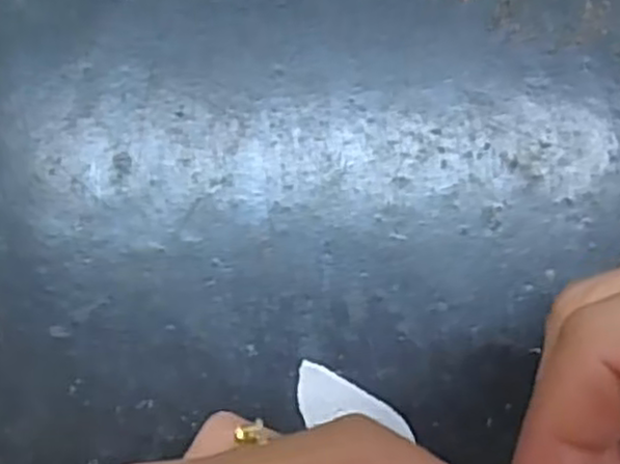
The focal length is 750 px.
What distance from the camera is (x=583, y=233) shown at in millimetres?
233

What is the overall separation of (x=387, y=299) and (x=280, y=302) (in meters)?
0.033

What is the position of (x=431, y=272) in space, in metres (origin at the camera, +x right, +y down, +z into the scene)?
(0.037, 0.012, 0.231)

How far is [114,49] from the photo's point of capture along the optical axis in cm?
23.6

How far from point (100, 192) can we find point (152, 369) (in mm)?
56

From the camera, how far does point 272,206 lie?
9.13 inches

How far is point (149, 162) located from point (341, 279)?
70mm

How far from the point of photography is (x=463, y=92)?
0.237 m

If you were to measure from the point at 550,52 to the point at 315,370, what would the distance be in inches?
4.90

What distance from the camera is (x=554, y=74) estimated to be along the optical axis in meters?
0.239

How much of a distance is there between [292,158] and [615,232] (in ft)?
0.333

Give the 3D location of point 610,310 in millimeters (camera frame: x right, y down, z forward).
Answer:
(53, 14, 133)

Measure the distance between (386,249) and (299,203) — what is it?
0.030m

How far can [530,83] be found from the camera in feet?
0.781

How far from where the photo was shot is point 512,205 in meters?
0.234

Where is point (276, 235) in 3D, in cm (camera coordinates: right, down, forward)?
(-1.0, 0.1, 23.1)

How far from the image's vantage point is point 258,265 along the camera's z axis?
230mm

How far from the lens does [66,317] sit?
0.226m
